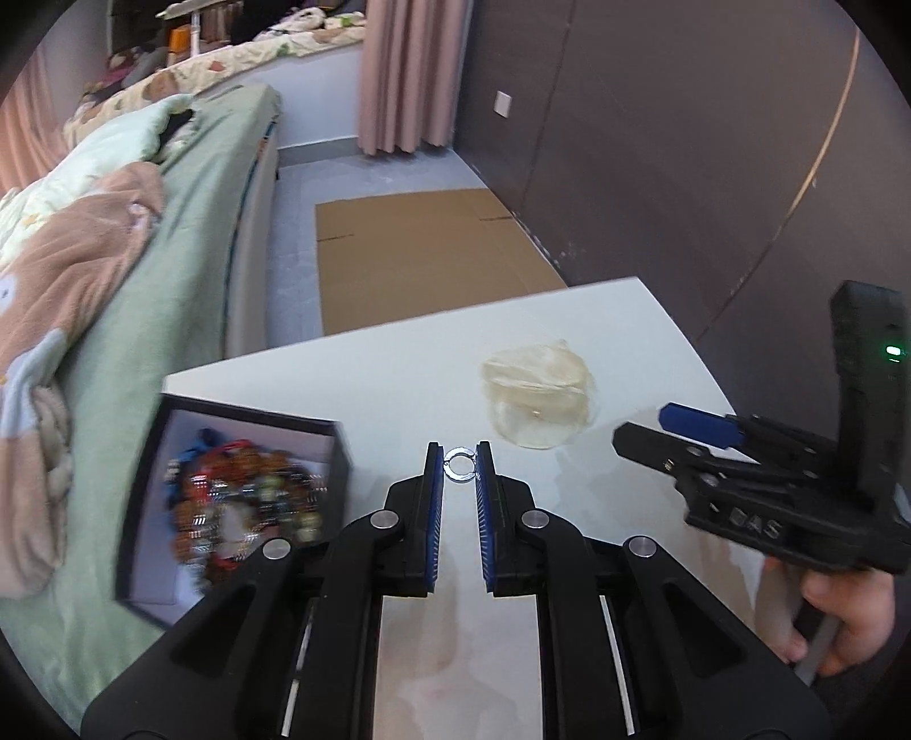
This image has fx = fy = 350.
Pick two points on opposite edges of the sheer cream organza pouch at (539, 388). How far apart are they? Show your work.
True span ≈ 7.1 cm
Edge pixels: (530, 344), (551, 448)
Span in pixels = √((551 − 530)² + (448 − 344)²) = 106 px
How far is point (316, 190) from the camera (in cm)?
118.1
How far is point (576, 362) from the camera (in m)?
0.220
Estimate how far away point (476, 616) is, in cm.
15.2
